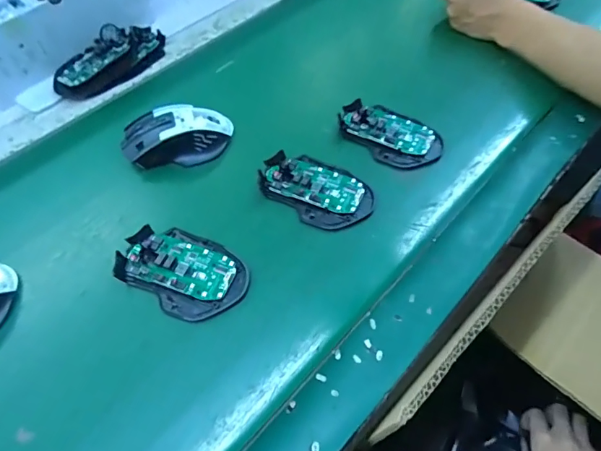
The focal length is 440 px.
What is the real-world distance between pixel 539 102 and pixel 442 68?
12.8cm

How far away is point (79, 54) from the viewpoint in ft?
1.81

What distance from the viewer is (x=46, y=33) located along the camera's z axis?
529mm

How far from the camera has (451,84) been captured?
21.84 inches

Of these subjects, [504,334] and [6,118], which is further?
[6,118]

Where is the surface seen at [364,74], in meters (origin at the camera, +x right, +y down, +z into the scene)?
(0.083, -0.197, 0.573)

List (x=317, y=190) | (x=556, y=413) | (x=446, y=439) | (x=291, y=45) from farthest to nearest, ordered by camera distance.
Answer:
(x=291, y=45)
(x=446, y=439)
(x=556, y=413)
(x=317, y=190)

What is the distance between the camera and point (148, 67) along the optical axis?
22.28 inches

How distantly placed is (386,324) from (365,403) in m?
0.07

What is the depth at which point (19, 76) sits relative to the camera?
0.53m

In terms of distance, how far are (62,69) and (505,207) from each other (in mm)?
528

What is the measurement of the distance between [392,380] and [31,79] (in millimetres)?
535

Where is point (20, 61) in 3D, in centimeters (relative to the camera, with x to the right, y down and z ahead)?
(-32.6, -19.1, 52.2)

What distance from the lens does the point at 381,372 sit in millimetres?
340

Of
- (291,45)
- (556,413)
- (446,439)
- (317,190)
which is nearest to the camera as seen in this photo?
(317,190)

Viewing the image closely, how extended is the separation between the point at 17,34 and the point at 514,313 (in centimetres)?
62.5

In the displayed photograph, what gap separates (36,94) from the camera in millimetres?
536

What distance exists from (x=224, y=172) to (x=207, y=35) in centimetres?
25.8

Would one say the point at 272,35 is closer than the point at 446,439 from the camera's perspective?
No

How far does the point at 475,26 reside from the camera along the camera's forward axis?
0.56 m

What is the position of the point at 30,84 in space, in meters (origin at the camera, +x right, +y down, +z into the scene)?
(-0.327, -0.171, 0.543)

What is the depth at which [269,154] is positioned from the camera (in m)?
0.47
